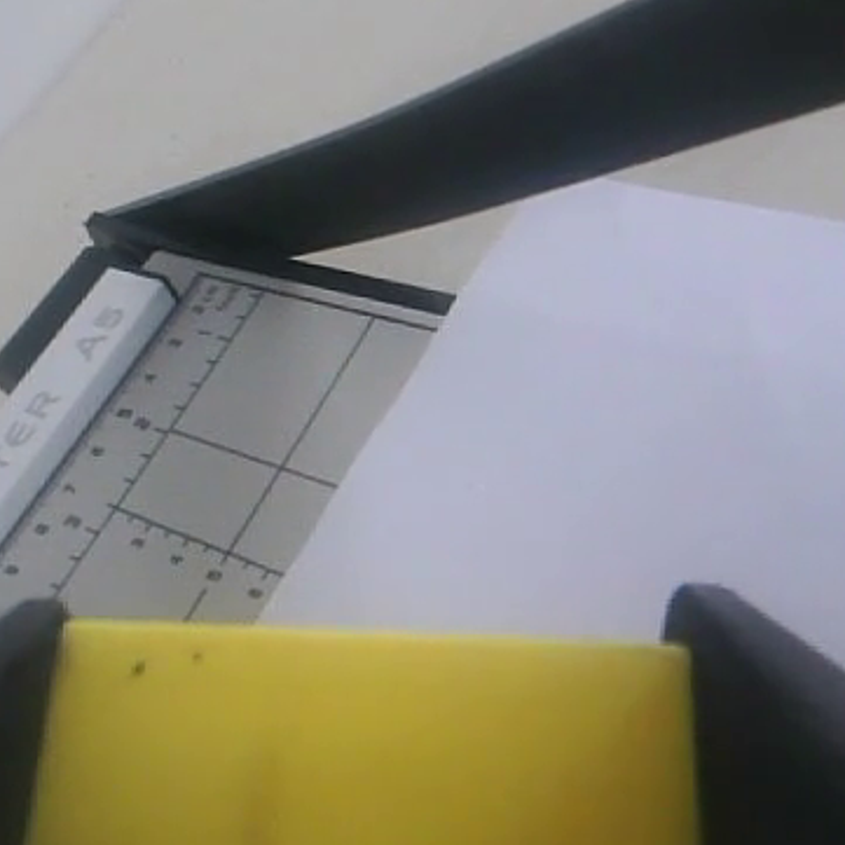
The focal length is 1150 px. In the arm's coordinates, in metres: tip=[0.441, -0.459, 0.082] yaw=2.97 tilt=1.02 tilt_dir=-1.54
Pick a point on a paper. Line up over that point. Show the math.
Paper: pixel (782, 408)
Going straight down, the gripper lands at: (385, 721)
Gap right in the image ≈ 0.053 m
Gap up in the image ≈ 0.074 m
Image right, in the arm's axes = (cos(yaw), sin(yaw)) = (cos(2.97), sin(2.97)) = (-0.985, 0.171)
Image up, in the arm's axes = (-sin(yaw), cos(yaw)) = (-0.171, -0.985)
Move = gap right · image right + gap up · image up = 0.053 · (-0.985, 0.171) + 0.074 · (-0.171, -0.985) = (-0.065, -0.064) m
Goal = tip + move = (0.441, -0.459) + (-0.065, -0.064) = (0.376, -0.523) m
Length of the move = √((-0.065)² + (-0.064)²) = 0.091 m
Lined up to begin with (within 0.02 m)? 0.091 ≥ 0.02, so no
